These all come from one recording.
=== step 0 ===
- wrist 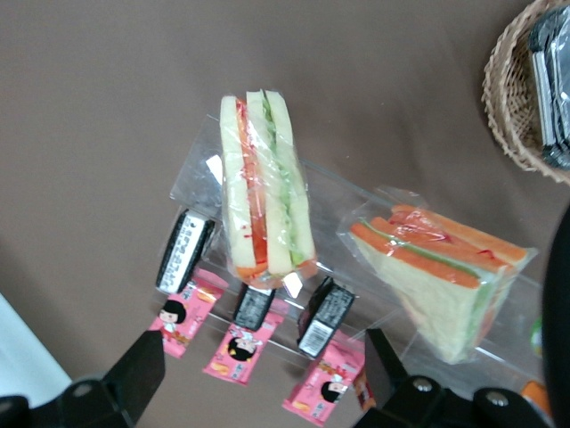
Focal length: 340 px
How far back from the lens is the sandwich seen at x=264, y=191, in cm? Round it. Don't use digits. twenty centimetres
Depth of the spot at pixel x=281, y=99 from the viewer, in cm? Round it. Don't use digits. twenty-six centimetres
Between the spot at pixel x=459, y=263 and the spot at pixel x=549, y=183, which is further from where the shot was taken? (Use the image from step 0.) the spot at pixel x=549, y=183
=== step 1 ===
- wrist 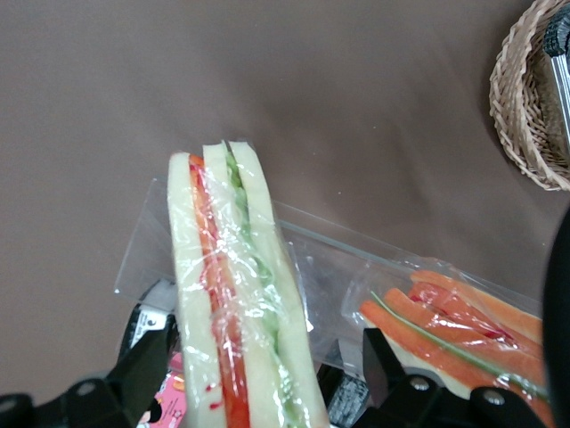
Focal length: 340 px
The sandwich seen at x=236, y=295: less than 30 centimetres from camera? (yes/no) yes
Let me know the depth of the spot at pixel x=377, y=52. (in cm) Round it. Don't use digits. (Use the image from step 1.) thirty-four centimetres
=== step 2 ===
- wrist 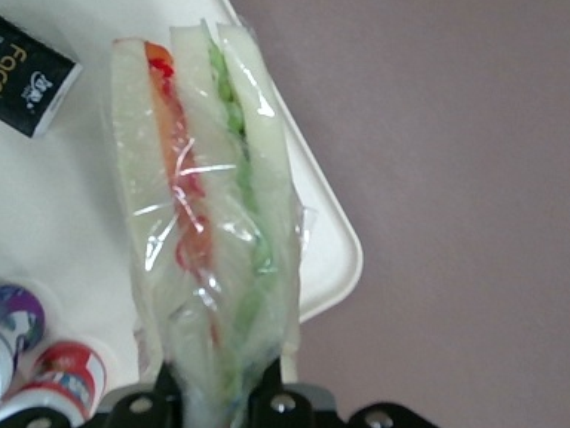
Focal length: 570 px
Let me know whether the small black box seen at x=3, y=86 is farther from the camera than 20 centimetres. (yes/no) yes
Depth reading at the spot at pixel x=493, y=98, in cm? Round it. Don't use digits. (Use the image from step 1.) thirty-three centimetres
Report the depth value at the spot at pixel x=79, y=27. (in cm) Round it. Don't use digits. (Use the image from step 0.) forty centimetres
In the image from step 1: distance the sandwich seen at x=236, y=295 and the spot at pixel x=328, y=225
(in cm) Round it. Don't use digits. twenty-four centimetres
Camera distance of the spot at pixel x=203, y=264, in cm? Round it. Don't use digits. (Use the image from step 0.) forty centimetres
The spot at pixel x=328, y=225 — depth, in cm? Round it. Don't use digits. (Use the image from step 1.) thirty-six centimetres
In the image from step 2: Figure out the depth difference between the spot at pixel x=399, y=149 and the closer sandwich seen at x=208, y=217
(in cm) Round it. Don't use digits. twenty-five centimetres
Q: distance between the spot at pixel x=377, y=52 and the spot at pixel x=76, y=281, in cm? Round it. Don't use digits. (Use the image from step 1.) thirty-nine centimetres
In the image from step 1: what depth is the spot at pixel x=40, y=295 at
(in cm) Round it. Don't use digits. thirty-six centimetres
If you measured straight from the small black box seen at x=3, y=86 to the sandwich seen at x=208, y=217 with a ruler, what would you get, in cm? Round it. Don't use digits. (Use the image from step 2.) twenty-five centimetres
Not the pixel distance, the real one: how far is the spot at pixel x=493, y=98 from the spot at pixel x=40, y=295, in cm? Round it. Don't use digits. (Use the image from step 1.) fifty centimetres
